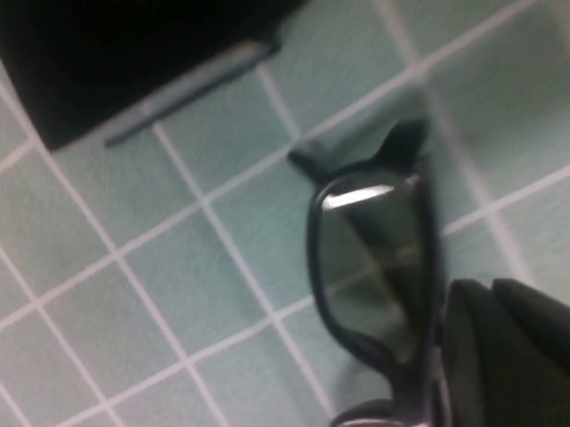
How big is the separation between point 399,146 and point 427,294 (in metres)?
0.05

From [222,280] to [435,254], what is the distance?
78 millimetres

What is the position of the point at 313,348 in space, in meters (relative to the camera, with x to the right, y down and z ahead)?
(0.011, 0.046, 0.203)

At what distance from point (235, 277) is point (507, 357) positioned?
12.8 cm

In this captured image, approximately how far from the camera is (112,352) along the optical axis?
0.22 metres

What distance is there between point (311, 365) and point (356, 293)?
0.03 metres

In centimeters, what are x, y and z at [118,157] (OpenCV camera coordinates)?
(-6.0, -2.5, 19.8)

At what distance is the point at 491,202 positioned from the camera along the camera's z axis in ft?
0.59

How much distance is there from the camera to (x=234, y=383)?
213 mm

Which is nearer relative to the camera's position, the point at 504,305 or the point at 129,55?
the point at 504,305

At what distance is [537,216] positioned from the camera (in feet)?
0.58

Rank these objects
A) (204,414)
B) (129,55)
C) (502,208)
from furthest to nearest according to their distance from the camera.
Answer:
(204,414) → (502,208) → (129,55)

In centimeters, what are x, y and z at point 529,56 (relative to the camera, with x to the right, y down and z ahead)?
(7.5, -5.1, 16.6)

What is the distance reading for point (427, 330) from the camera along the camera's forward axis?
0.18 metres

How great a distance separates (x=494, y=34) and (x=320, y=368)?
130 millimetres

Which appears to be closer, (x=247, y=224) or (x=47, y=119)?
(x=47, y=119)

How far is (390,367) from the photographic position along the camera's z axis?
18.7 cm

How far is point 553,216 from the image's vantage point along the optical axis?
0.581 feet

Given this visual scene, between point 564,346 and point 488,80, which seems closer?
point 564,346

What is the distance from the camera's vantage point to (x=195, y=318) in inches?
8.24

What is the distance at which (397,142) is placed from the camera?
17.9cm

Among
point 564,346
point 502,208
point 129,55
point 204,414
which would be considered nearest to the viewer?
point 564,346
